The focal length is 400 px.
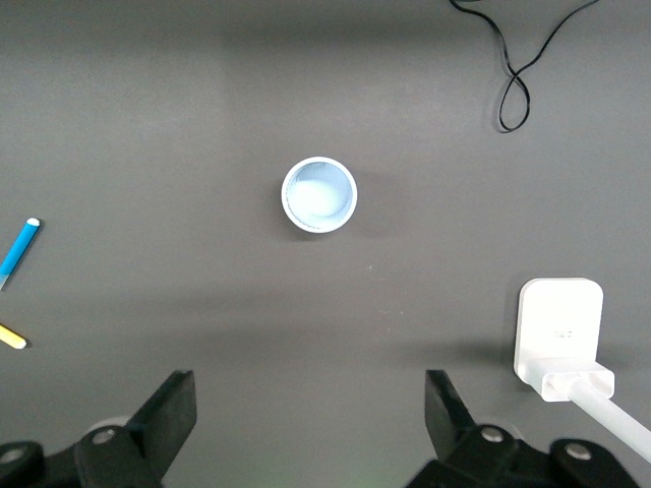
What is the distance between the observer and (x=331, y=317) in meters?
0.60

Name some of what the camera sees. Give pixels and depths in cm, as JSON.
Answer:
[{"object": "pale blue cup", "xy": [318, 195], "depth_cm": 56.0}]

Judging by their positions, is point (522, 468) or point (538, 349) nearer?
point (522, 468)

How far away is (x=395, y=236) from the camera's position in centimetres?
58.1

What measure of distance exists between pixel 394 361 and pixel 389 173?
0.29 m

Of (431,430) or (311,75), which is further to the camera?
(311,75)

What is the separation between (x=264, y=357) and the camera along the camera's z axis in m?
0.62

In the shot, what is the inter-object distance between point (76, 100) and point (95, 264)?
23.8cm

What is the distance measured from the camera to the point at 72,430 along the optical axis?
644 mm

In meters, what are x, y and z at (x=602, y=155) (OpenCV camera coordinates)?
(0.392, -0.129, 0.557)

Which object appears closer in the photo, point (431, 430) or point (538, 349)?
point (431, 430)

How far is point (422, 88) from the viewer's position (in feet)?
1.78

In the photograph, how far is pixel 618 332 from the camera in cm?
60.7

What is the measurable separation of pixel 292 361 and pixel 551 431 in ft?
1.45

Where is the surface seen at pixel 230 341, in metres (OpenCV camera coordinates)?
(-0.153, 0.149, 0.613)

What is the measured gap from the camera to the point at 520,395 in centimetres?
62.8

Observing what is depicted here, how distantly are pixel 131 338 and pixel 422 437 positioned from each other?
0.49m

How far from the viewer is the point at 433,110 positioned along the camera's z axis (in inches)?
21.55
